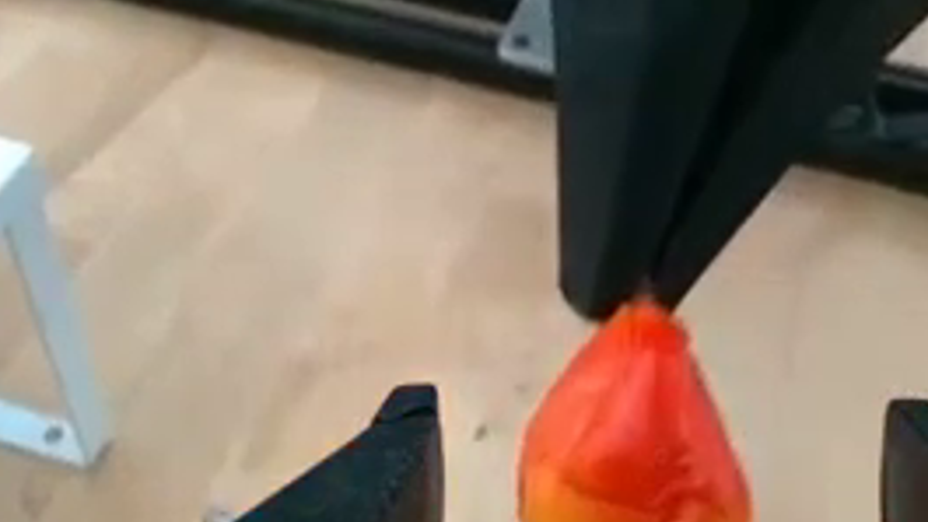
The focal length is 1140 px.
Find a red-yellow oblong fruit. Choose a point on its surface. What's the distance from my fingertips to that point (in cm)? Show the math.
Where the fingertips would meet: at (656, 441), depth ≈ 11.0 cm
Red-yellow oblong fruit: at (632, 478), depth ≈ 12.6 cm
Forward = object depth - fingertip depth = 12.6 - 11.0 = 1.6 cm
Right of the fingertips ≈ -0.1 cm
Down from the fingertips ≈ 0.7 cm
Straight-line distance = √(forward² + right² + down²) = √(1.6² + (-0.1)² + 0.7²) = 1.7 cm
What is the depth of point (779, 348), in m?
0.455
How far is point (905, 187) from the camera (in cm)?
52.8
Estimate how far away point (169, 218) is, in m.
0.476
